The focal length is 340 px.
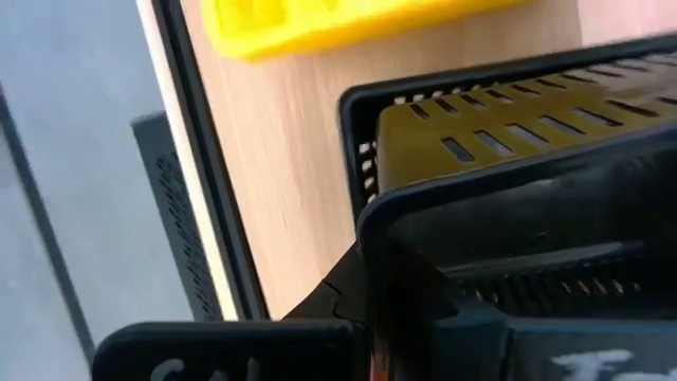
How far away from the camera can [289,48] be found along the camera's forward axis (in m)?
0.130

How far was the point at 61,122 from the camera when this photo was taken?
134.6 cm

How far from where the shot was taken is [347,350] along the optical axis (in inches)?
1.40

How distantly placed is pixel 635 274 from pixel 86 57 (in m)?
1.652

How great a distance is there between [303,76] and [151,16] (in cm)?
13.0

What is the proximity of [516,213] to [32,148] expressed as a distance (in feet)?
6.083

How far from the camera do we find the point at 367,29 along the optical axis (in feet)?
0.430

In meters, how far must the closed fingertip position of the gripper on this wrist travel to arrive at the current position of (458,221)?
0.077

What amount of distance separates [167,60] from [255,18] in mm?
144

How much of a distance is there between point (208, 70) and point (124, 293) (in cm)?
158.1

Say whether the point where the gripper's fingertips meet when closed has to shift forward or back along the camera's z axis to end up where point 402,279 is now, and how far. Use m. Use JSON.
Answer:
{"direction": "back", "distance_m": 0.032}

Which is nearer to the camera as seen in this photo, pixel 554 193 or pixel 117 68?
pixel 554 193

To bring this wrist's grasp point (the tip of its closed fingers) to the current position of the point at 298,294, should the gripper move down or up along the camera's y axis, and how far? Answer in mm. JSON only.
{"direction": "down", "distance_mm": 45}

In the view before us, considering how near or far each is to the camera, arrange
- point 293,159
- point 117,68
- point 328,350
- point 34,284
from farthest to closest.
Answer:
point 34,284 → point 117,68 → point 293,159 → point 328,350

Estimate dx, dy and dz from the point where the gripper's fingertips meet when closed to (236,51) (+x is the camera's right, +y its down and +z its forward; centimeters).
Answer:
(-4.8, -7.0, 1.3)

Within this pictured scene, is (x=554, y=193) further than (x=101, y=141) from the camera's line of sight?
No

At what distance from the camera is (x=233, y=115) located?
0.693ft

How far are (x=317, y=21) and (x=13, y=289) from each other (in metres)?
2.187

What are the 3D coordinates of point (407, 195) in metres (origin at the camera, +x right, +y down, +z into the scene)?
(0.014, 0.000, 0.072)

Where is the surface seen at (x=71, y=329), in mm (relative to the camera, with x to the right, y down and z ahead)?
(-1250, 627, 1565)

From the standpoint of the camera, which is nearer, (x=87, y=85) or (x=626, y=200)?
(x=626, y=200)

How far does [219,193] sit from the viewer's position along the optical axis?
0.250 metres

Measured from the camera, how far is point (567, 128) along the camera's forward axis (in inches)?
3.39

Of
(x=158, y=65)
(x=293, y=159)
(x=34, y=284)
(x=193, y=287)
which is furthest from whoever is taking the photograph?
(x=34, y=284)

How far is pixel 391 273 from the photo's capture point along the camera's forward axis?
8.1 centimetres

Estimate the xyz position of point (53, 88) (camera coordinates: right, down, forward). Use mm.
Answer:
(-1129, -413, 1326)

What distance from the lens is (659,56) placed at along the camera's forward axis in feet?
0.396
